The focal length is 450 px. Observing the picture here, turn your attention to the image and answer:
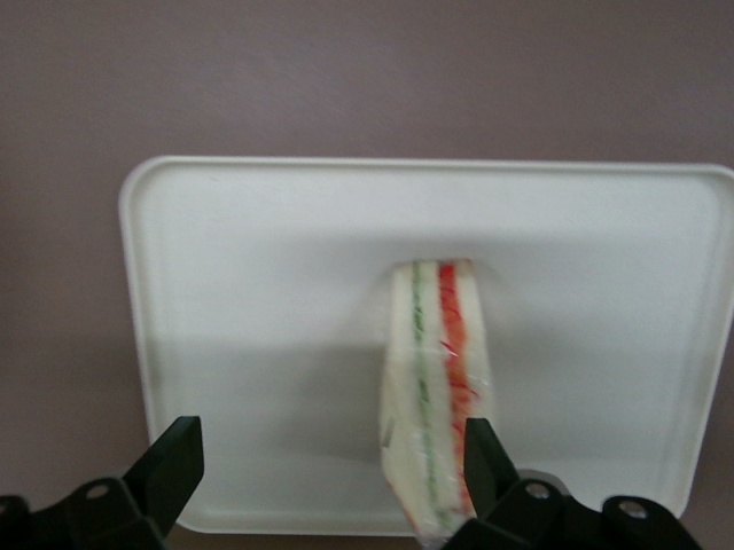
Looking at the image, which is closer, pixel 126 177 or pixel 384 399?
pixel 384 399

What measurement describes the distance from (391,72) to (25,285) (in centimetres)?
26.8

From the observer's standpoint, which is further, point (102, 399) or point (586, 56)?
point (102, 399)

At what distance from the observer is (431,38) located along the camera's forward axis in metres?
0.249

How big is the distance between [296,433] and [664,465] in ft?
0.866

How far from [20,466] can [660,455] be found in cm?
46.1

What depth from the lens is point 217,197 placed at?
0.886 ft

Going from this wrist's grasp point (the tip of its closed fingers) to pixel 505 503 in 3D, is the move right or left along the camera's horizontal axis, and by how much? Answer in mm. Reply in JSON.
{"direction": "right", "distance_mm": 42}

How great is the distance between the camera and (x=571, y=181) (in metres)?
0.267

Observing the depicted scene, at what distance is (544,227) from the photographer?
274 mm

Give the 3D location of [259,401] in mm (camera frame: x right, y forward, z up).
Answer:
(-76, 306, -83)

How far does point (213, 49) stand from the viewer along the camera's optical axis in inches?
9.90

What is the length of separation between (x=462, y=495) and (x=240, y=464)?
17.1cm

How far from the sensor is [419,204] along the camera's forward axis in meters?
0.271

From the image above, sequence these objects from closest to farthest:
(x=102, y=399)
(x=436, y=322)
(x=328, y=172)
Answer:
(x=436, y=322) → (x=328, y=172) → (x=102, y=399)

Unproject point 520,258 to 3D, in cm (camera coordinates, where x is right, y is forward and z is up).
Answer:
(9.4, 27.9, 1.4)

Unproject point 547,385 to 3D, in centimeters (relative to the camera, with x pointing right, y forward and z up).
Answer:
(12.1, 30.1, -7.1)

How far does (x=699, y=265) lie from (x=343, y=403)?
0.809 feet

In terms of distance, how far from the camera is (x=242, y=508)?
32.8 centimetres

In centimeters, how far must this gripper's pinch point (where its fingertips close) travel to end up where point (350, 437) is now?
15.9

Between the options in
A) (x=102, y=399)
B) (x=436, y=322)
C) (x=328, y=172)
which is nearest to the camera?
(x=436, y=322)

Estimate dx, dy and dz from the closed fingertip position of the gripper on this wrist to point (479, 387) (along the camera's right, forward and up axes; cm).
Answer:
(6.7, 5.8, -0.1)

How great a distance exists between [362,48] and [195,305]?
187mm

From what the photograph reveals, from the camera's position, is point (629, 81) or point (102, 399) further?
point (102, 399)

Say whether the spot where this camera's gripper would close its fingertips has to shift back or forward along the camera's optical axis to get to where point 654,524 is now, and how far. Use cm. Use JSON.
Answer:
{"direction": "back", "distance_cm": 7.3}

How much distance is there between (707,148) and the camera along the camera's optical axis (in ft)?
0.862

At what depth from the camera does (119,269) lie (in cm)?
28.4
